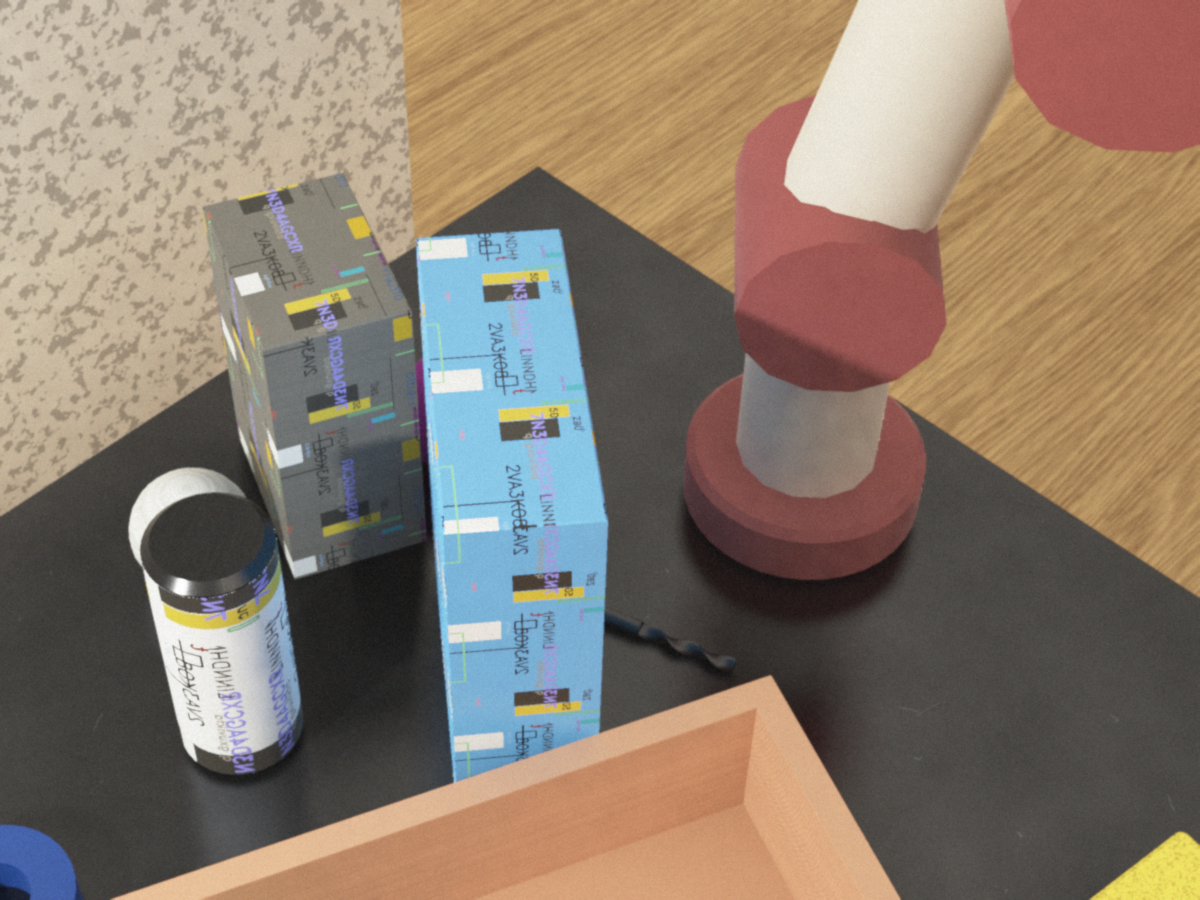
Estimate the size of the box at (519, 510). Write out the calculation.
Actual span ≈ 20.8 cm
Opposite edges: (501, 233), (535, 754)
Span in pixels = √((535 − 501)² + (754 − 233)²) = 522 px
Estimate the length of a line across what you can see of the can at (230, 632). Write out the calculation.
Actual span ≈ 5.1 cm
Opposite edges: (160, 643), (288, 624)
Span in pixels = √((288 − 160)² + (643 − 624)²) = 129 px
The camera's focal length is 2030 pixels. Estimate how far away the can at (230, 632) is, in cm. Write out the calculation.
Depth = focal length × actual span / span in pixels = 2030 × 5.1 / 129 = 80.3 cm
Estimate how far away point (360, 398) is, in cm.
88.0
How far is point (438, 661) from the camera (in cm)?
92.2
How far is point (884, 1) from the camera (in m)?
0.762
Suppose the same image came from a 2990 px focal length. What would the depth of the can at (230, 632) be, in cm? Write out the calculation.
Depth = focal length × actual span / span in pixels = 2990 × 5.1 / 129 = 118.2 cm
